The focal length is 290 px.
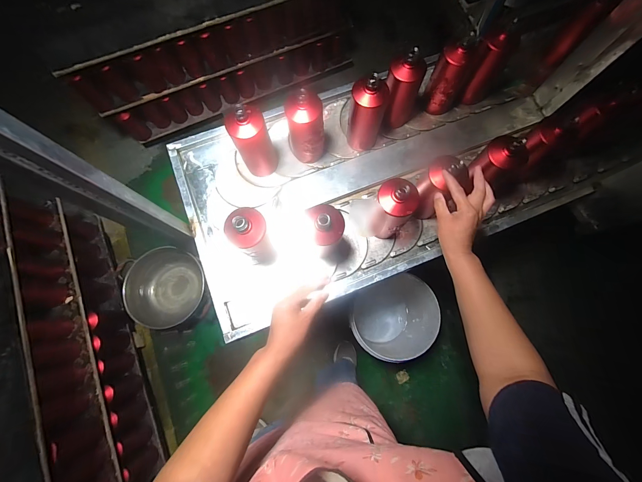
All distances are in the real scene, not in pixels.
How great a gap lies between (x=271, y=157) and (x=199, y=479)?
0.614 meters

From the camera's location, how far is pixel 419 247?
0.718 meters

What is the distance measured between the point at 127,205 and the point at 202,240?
0.745 feet

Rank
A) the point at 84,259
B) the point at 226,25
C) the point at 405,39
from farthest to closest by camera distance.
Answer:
the point at 405,39, the point at 84,259, the point at 226,25

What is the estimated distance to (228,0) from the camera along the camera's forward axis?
3.760 feet

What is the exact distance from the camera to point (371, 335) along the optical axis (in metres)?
1.308

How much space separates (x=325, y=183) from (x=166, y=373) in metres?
1.160

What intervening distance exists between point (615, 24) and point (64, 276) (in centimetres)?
167.4

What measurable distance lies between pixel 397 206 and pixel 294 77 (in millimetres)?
1251

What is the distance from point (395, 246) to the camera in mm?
709

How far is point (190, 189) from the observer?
0.760m

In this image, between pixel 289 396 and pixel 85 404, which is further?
pixel 289 396

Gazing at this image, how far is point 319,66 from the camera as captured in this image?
1469mm

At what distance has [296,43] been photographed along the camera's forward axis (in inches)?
52.07

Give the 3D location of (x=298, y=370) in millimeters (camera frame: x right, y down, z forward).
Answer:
(-94, 551, 1246)

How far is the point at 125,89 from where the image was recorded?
4.079 ft

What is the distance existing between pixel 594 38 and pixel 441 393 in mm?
1219

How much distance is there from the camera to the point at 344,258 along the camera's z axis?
71.4 centimetres

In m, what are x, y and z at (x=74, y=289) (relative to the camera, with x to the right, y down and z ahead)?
(-0.878, 0.173, 1.054)

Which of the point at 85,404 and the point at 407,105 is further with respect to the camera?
the point at 85,404

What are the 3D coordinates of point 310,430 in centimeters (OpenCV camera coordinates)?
(-1.8, 32.9, 51.1)

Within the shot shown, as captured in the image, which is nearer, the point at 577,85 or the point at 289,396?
the point at 577,85

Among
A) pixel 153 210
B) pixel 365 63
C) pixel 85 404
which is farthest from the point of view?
pixel 365 63
